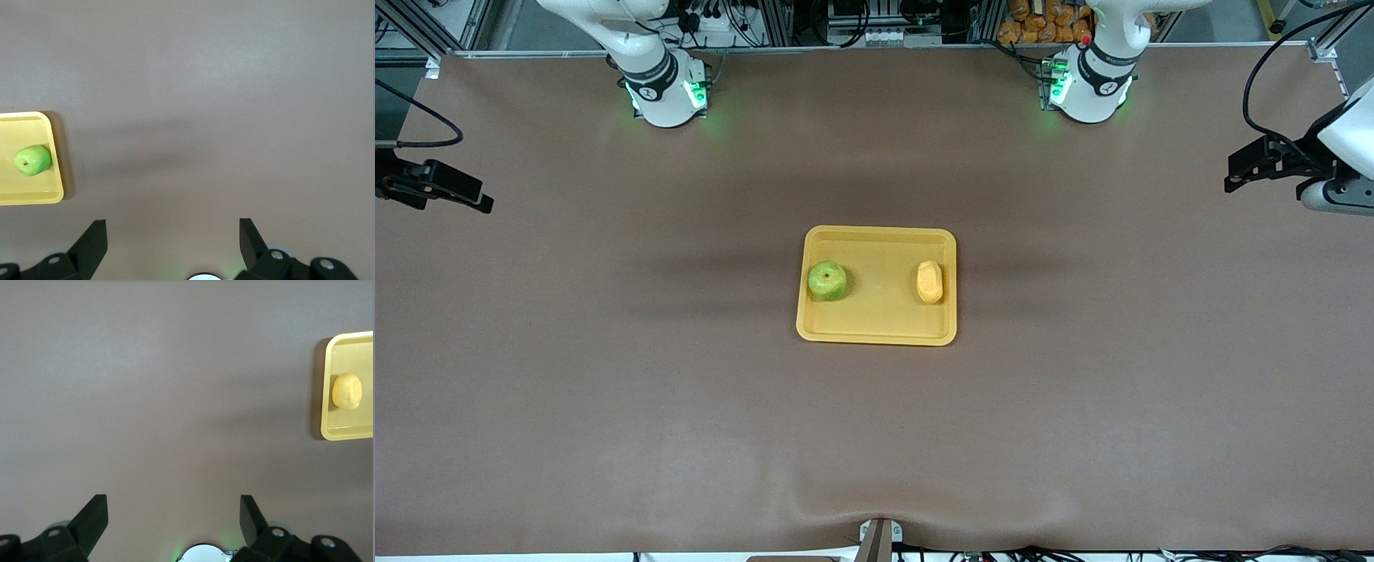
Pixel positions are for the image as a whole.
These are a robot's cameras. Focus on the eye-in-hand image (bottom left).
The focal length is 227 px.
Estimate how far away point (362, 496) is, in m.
0.645
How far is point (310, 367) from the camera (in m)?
0.560
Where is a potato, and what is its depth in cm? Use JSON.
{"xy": [347, 390], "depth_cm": 53.0}
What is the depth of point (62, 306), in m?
0.535
